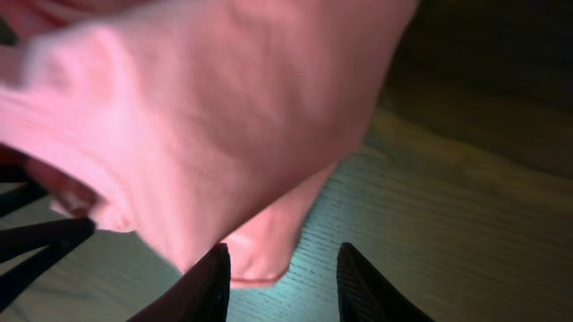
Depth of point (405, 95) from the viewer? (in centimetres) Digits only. 14.5
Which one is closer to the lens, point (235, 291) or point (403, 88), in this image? point (403, 88)
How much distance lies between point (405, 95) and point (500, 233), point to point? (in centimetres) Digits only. 8.9
